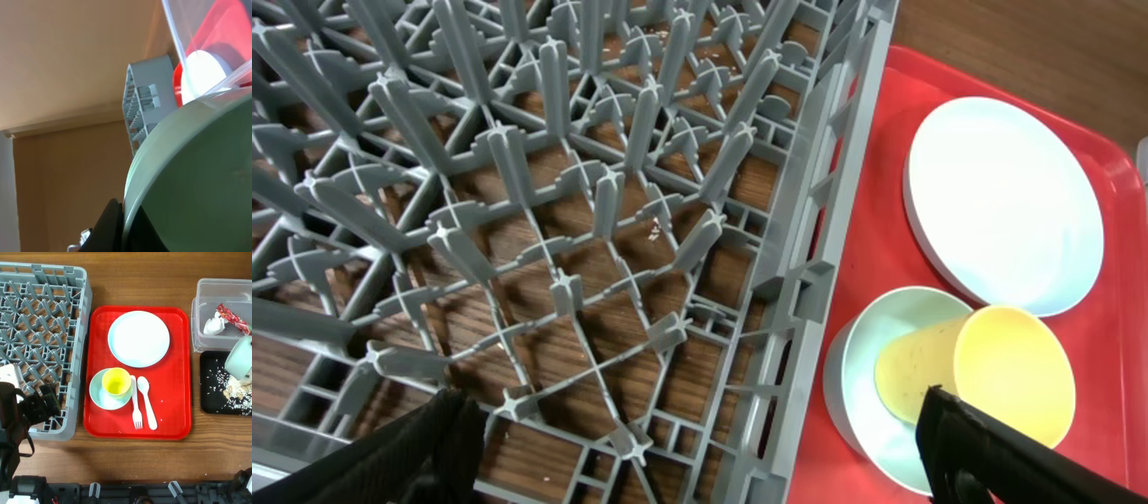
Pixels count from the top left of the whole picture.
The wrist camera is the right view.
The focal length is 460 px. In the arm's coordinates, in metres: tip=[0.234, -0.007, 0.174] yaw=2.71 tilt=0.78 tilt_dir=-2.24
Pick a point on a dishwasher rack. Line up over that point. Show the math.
Dishwasher rack: at (602, 210)
Spot straight below the gripper: (626, 399)
Gap right in the image: about -0.022 m
Gap up in the image: about 0.092 m
Image right, in the arm's axes = (cos(yaw), sin(yaw)) = (cos(2.71), sin(2.71)) = (-0.908, 0.418)
Image up, in the arm's axes = (-sin(yaw), cos(yaw)) = (-0.418, -0.908)
Move = gap right * image right + gap up * image up = -0.022 * (-0.908, 0.418) + 0.092 * (-0.418, -0.908) = (-0.018, -0.093) m
New position = tip + move = (0.234, -0.007) + (-0.018, -0.093) = (0.216, -0.100) m
Distance to move = sqrt((-0.018)^2 + (-0.093)^2) = 0.095 m
Lined up to begin with (within 0.02 m)? 0.095 >= 0.02, so no
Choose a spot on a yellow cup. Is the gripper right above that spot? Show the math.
Yellow cup: at (1008, 373)
Spot straight below the gripper: (626, 399)
Gap right in the image: about 0.190 m
Gap up in the image: about 0.014 m
Image right, in the arm's axes = (cos(yaw), sin(yaw)) = (cos(2.71), sin(2.71)) = (-0.908, 0.418)
Image up, in the arm's axes = (-sin(yaw), cos(yaw)) = (-0.418, -0.908)
Move = gap right * image right + gap up * image up = 0.190 * (-0.908, 0.418) + 0.014 * (-0.418, -0.908) = (-0.178, 0.067) m
New position = tip + move = (0.234, -0.007) + (-0.178, 0.067) = (0.056, 0.060) m
Distance to move = sqrt((-0.178)^2 + 0.067^2) = 0.190 m
Lined up (within 0.02 m)? 0.190 >= 0.02, so no
